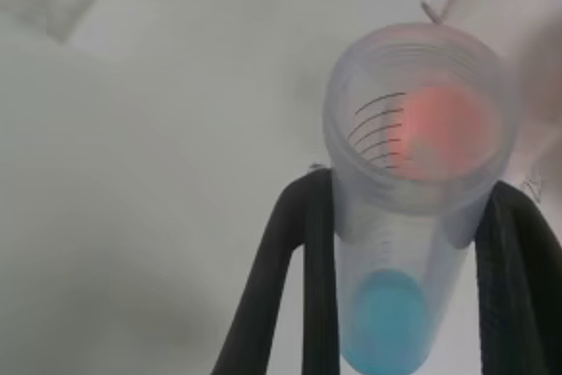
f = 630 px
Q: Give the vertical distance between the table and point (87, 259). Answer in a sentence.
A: It's 0 mm up.
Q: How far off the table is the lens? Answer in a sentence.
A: It's 296 mm up.
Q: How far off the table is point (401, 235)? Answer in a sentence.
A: It's 190 mm up.
